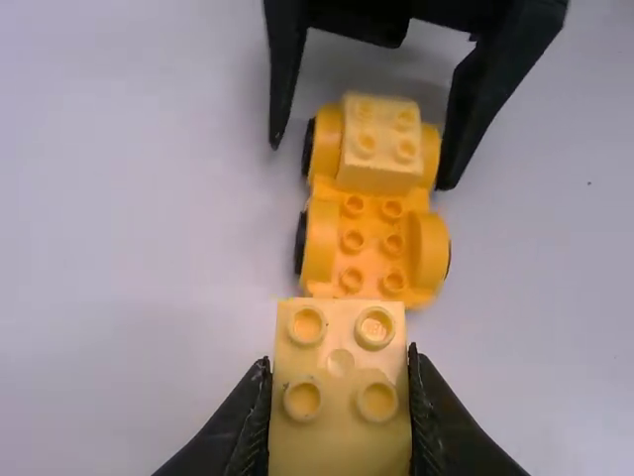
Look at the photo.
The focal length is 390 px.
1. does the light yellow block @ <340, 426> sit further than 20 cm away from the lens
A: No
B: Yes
A
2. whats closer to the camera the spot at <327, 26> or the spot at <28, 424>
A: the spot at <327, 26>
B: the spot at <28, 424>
B
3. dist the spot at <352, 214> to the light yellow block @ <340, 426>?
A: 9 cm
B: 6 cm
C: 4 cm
A
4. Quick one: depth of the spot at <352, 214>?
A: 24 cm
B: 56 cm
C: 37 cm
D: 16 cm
D
